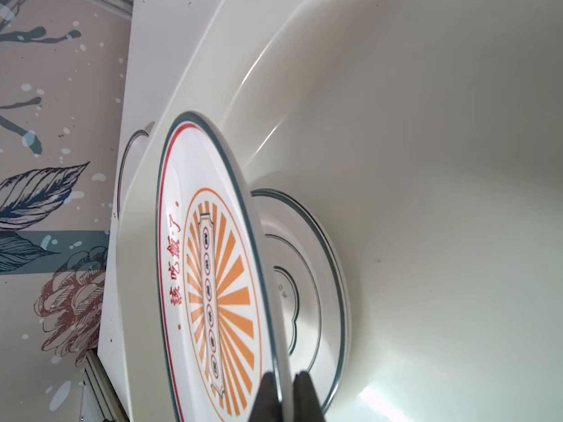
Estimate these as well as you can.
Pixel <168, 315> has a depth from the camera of 22cm.
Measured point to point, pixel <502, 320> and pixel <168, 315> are 20cm apart.
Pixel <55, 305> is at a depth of 67cm.
